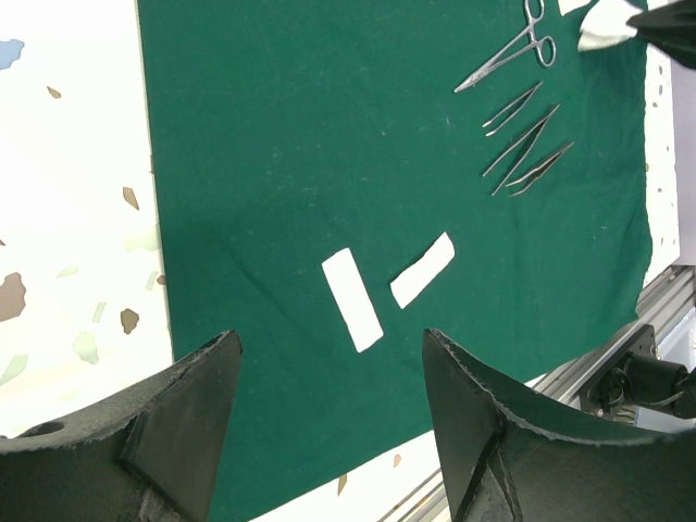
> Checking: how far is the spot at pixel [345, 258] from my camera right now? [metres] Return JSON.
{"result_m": 0.282}
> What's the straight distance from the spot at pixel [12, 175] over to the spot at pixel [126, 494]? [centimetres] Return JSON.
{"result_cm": 17.0}
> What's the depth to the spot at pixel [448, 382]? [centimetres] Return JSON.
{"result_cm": 11.0}
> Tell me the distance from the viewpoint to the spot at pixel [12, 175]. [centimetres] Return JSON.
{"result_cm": 17.9}
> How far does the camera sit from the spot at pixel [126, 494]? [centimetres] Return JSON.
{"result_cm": 7.2}
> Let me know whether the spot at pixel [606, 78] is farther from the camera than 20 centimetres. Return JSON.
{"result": true}
